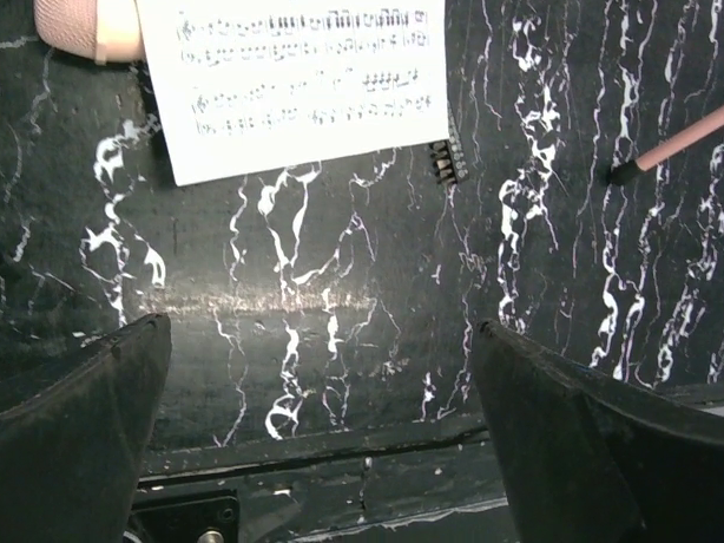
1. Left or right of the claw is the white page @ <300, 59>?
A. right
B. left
B
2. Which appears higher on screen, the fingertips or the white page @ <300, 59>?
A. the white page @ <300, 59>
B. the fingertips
A
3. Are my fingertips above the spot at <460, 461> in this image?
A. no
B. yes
B
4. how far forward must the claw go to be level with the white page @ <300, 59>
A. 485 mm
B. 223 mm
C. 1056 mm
B
